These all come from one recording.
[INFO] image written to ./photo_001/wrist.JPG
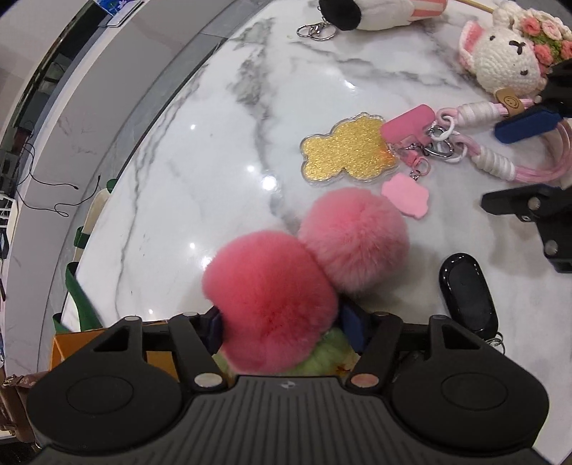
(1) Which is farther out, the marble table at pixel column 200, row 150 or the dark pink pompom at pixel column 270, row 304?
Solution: the marble table
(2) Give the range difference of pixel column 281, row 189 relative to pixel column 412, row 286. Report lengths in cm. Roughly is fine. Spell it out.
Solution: four centimetres
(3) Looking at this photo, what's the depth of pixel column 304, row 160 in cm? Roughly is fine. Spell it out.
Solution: nineteen centimetres
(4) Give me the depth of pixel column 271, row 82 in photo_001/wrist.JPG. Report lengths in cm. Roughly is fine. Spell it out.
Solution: twenty-one centimetres
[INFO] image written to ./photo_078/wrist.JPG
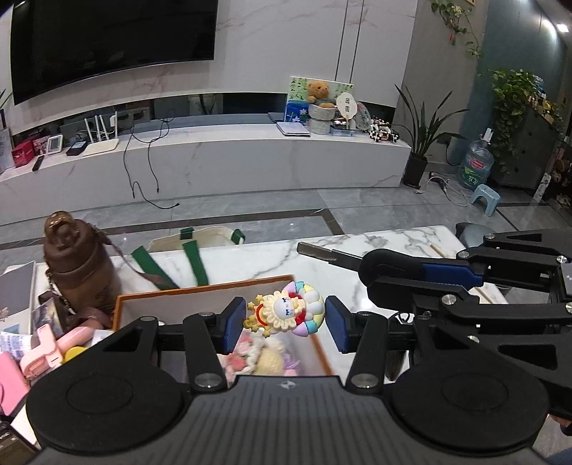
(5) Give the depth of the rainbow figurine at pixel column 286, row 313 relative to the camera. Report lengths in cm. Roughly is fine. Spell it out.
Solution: fifteen centimetres
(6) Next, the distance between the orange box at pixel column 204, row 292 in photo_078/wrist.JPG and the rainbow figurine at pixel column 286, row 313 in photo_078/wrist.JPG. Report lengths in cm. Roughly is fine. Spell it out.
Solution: seventeen centimetres
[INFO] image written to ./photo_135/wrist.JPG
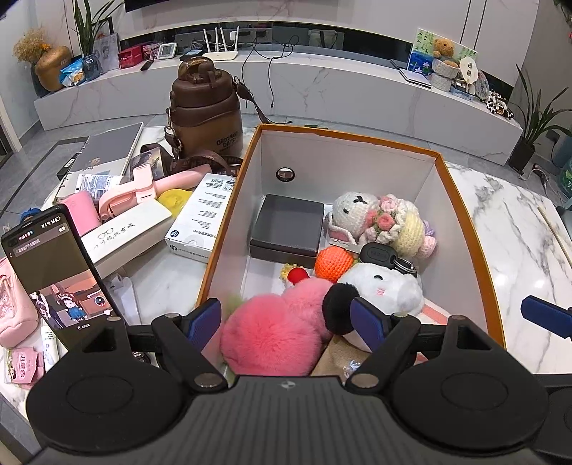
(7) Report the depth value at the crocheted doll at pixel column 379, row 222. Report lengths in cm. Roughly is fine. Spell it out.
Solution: twenty-five centimetres
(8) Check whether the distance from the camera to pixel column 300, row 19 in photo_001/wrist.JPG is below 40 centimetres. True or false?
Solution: true
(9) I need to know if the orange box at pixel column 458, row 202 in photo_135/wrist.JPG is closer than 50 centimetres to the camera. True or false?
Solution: true
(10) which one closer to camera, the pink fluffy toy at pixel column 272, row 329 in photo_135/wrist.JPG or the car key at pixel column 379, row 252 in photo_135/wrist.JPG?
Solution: the pink fluffy toy
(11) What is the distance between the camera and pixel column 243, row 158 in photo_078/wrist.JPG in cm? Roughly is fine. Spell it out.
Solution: one hundred twenty-seven centimetres
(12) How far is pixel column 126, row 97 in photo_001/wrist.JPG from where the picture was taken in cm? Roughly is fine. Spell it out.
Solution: eighty-four centimetres
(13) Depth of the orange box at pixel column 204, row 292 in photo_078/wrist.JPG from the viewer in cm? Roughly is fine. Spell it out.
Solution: twenty-nine centimetres
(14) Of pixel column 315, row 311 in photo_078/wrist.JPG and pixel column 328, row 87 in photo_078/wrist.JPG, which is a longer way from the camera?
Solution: pixel column 328, row 87 in photo_078/wrist.JPG
